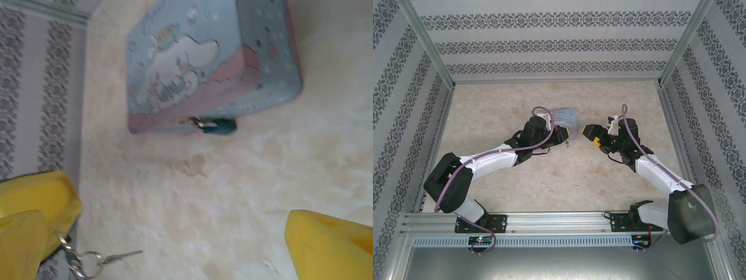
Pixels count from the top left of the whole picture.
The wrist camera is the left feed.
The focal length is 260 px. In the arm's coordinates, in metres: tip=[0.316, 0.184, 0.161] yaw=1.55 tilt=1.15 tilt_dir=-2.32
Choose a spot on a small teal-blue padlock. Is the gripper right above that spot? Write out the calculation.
Small teal-blue padlock: pixel (220, 124)
Going straight down, the gripper lands at: (355, 201)
Error right in the picture: about -0.094 m
Error up in the picture: about 0.067 m
Picture right, in the arm's axes = (cos(yaw), sin(yaw)) = (cos(1.55), sin(1.55)) = (0.021, 1.000)
Picture up, in the arm's axes = (-sin(yaw), cos(yaw)) = (-1.000, 0.021)
Move = error right * picture right + error up * picture up = -0.094 * (0.021, 1.000) + 0.067 * (-1.000, 0.021) = (-0.069, -0.093) m
Target = tip + move = (0.316, 0.184) + (-0.069, -0.093) = (0.247, 0.091) m
Length of the move = sqrt((-0.069)^2 + (-0.093)^2) = 0.116 m
Lined up (within 0.02 m)? 0.116 >= 0.02, so no
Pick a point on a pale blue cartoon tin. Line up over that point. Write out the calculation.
Pale blue cartoon tin: pixel (210, 52)
Going straight down, the gripper lands at: (355, 201)
Error right in the picture: about -0.047 m
Error up in the picture: about 0.108 m
Picture right, in the arm's axes = (cos(yaw), sin(yaw)) = (cos(1.55), sin(1.55)) = (0.021, 1.000)
Picture up, in the arm's axes = (-sin(yaw), cos(yaw)) = (-1.000, 0.021)
Move = error right * picture right + error up * picture up = -0.047 * (0.021, 1.000) + 0.108 * (-1.000, 0.021) = (-0.109, -0.045) m
Target = tip + move = (0.316, 0.184) + (-0.109, -0.045) = (0.207, 0.139) m
Length of the move = sqrt((-0.109)^2 + (-0.045)^2) = 0.118 m
Lined up before moving (within 0.02 m)? 0.118 >= 0.02, so no
